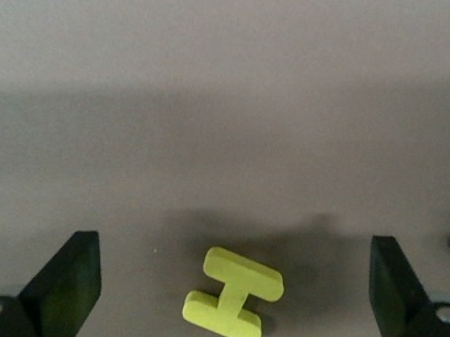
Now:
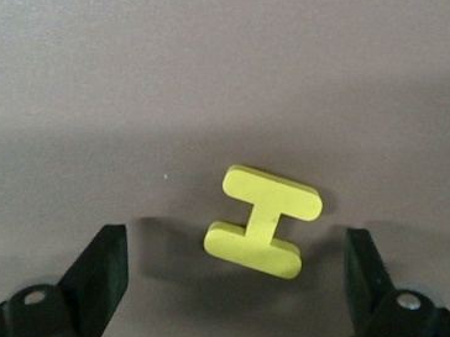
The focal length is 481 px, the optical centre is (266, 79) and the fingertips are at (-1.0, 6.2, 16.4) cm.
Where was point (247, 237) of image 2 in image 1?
[218, 309]
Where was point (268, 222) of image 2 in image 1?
[237, 300]
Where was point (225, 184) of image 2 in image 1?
[204, 266]
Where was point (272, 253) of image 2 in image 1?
[238, 324]
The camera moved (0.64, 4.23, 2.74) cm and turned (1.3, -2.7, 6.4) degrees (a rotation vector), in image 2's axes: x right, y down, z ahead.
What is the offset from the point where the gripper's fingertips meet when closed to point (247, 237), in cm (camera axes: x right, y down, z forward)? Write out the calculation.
Same point in image 1: (218, 309)
Lens distortion: small
Corrected for the turn = (218, 309) rotated by (-1.3, 2.7, -6.4) degrees = (267, 325)
Disparity in y = 325 - 237 = 88 px
Pixels from centre = 325 - 79 = 246 px
Depth = (focal length * move down - pixels from centre * move ahead) / disparity = (481 * 4.23 - 246 * 2.74) / 88 = (2034.63 - 674.04) / 88 = 1360.59 / 88 = 15.5 cm
Right of the camera = (x - centre x) * depth / focal length = (247 - 266) * 15.5 / 481 = -0.6 cm
Down from the camera = (y - centre y) * depth / focal length = (237 - 79) * 15.5 / 481 = 5.1 cm
Offset = (right, down, depth) - fingertips = (-0.6, 5.1, 15.5) - (-1.0, 6.2, 16.4) = (0.4, -1.1, -0.9) cm
Is that point where the fingertips would close? maybe
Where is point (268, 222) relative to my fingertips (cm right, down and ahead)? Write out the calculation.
Same point in image 1: (237, 300)
Lens distortion: small
Corrected for the turn = (237, 300) rotated by (-1.3, 2.7, -6.4) degrees = (285, 314)
Disparity in y = 314 - 222 = 92 px
Pixels from centre = 314 - 79 = 235 px
Depth = (focal length * move down - pixels from centre * move ahead) / disparity = (481 * 4.23 - 235 * 2.74) / 92 = (2034.63 - 643.9) / 92 = 1390.73 / 92 = 15.1 cm
Right of the camera = (x - centre x) * depth / focal length = (268 - 266) * 15.1 / 481 = 0.1 cm
Down from the camera = (y - centre y) * depth / focal length = (222 - 79) * 15.1 / 481 = 4.5 cm
Offset = (right, down, depth) - fingertips = (0.1, 4.5, 15.1) - (-1.0, 6.2, 16.4) = (1.1, -1.7, -1.3) cm
Is that point where the fingertips would close? maybe
